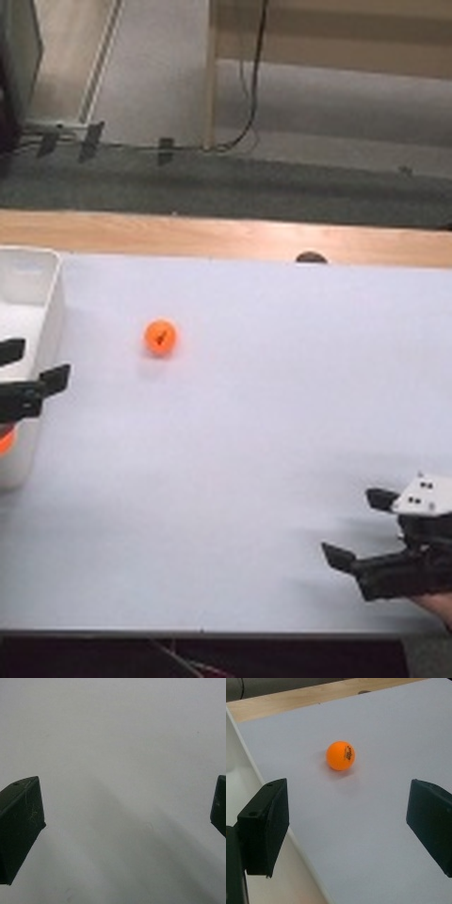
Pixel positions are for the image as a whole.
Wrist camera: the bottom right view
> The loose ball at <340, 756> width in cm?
Probably around 3.8 cm.
